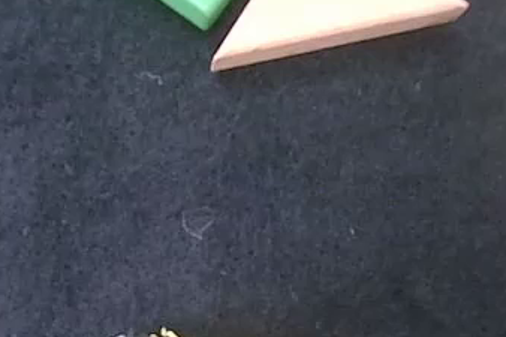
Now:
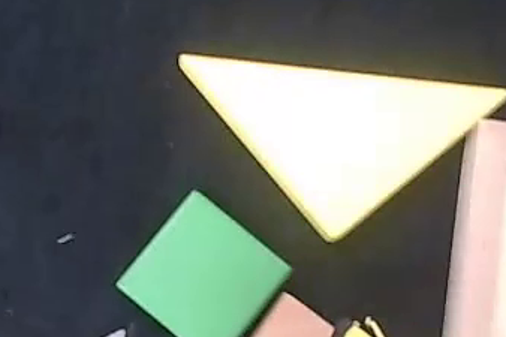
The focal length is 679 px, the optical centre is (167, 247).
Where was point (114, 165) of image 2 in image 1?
out of view
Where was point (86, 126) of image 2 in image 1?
out of view
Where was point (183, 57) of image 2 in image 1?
out of view
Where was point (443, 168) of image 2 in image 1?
out of view
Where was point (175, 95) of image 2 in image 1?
out of view
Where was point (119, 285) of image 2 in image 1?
out of view
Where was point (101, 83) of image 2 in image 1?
out of view
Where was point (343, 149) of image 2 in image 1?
out of view
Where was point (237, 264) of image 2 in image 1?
out of view
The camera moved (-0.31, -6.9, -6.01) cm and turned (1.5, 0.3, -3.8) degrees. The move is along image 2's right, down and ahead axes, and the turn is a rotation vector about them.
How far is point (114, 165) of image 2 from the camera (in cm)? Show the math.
Match in image 1: out of view, so can't triangulate
Depth ~ 19.6 cm
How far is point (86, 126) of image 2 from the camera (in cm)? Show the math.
Match in image 1: out of view, so can't triangulate
Depth ~ 19.6 cm
